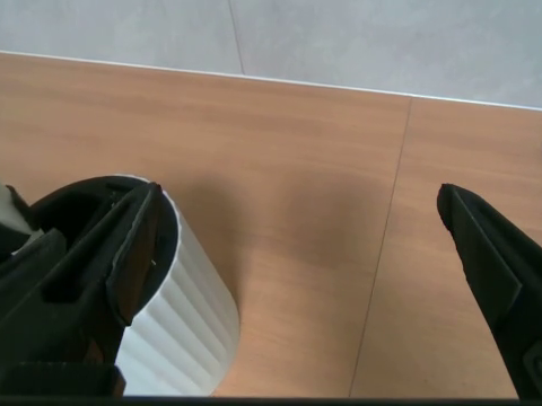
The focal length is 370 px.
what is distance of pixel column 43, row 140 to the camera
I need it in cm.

approx. 73.5 cm

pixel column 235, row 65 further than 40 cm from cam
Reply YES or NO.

YES

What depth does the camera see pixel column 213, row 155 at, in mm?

approx. 649 mm

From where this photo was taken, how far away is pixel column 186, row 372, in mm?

approx. 322 mm

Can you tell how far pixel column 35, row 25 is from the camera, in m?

approx. 0.850 m

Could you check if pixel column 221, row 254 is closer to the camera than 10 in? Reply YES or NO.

NO

